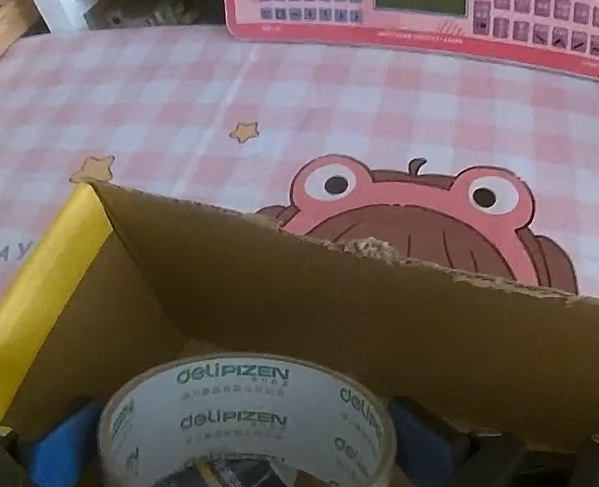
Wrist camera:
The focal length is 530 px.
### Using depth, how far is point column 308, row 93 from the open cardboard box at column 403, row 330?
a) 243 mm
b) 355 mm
a

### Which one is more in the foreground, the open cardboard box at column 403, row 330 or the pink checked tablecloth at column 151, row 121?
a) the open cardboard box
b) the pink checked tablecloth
a

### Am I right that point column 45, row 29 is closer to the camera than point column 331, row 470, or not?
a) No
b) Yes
a

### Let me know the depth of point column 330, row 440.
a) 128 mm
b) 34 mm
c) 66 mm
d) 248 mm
a

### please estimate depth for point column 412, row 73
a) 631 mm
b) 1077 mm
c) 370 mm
c

